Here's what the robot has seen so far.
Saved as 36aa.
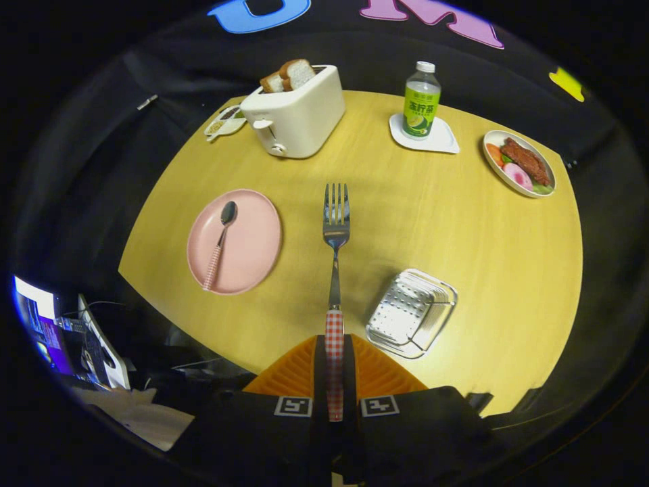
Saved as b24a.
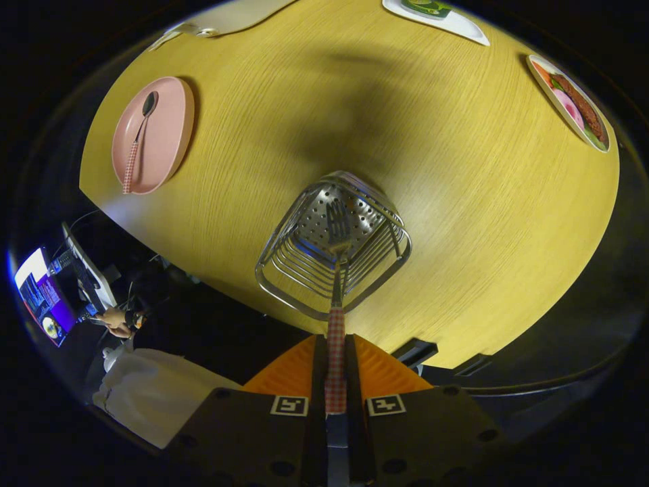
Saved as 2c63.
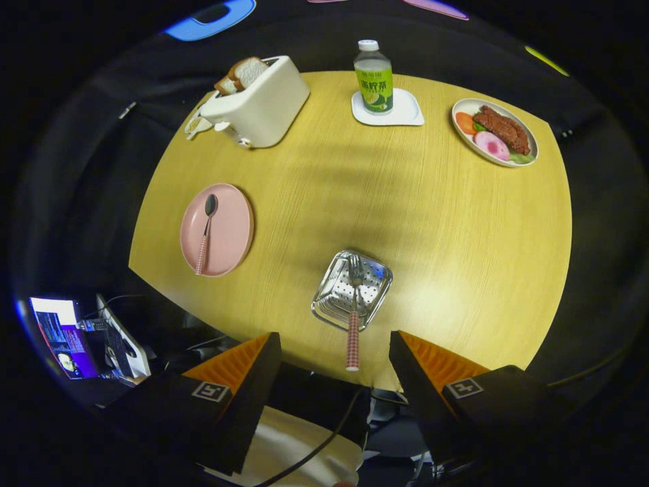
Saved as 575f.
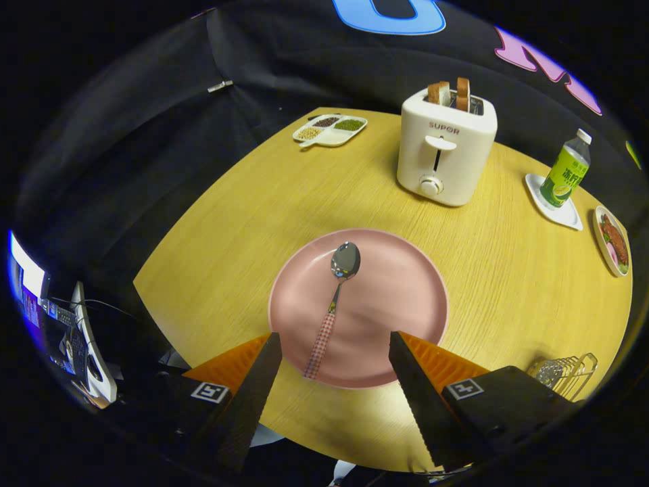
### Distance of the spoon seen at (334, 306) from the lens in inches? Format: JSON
{"value_in": 9.7}

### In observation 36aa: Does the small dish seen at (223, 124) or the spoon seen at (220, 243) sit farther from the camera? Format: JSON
{"value": "small dish"}

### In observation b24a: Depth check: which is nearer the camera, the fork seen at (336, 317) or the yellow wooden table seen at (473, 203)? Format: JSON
{"value": "fork"}

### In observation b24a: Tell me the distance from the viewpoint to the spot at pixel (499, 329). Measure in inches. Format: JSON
{"value_in": 9.9}

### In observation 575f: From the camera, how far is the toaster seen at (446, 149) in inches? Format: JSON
{"value_in": 8.3}

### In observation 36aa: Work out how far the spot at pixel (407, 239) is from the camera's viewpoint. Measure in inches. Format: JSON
{"value_in": 12.9}

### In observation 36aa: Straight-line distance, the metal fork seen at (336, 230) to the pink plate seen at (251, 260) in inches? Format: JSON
{"value_in": 8.9}

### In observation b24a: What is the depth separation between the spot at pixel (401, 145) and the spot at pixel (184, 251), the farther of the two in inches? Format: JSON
{"value_in": 4.4}

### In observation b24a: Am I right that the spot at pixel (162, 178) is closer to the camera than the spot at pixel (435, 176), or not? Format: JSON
{"value": false}

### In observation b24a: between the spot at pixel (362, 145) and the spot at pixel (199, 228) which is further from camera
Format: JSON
{"value": "spot at pixel (199, 228)"}

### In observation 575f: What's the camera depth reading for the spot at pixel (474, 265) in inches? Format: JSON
{"value_in": 9.7}

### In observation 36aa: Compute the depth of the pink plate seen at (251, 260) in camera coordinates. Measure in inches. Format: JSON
{"value_in": 14.4}

